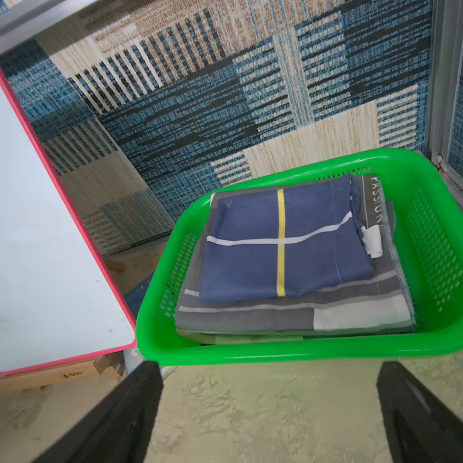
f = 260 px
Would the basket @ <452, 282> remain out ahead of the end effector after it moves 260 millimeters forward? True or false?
False
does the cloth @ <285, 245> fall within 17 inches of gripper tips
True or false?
True
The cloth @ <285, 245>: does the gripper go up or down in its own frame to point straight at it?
Down
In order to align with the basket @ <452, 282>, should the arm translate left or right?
Right
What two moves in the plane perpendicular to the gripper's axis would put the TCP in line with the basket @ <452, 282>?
183 millimeters to the right, 73 millimeters down
